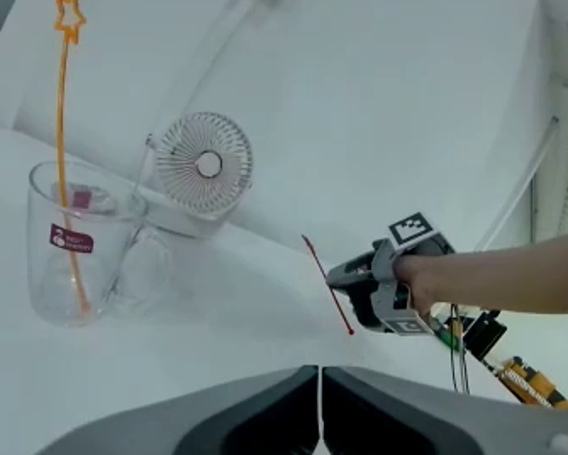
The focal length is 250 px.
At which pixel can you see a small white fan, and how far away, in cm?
(200,163), 35.9 cm

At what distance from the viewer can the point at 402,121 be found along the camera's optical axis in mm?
703

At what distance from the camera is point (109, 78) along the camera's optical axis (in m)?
0.394

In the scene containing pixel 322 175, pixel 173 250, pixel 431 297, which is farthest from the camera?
pixel 322 175

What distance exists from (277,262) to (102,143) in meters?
0.411

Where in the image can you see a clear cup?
[78, 245]

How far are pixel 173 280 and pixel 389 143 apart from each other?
2.292 ft

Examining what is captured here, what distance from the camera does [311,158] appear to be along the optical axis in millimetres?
641

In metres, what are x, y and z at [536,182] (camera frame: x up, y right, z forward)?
(0.547, 2.715, 1.999)

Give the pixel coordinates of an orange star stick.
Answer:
(61, 136)

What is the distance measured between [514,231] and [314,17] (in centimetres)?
324.0

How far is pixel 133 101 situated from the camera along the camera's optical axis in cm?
43.1

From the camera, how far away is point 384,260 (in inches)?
12.30

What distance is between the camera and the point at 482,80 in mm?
760

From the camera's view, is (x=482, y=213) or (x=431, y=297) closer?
(x=431, y=297)

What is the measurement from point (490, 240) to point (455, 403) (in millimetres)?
2002

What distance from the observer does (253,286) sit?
37.1cm

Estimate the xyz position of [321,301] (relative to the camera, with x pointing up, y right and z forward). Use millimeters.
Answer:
(-132, 65, 441)

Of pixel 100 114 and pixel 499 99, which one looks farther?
pixel 499 99

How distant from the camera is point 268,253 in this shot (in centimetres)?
52.6
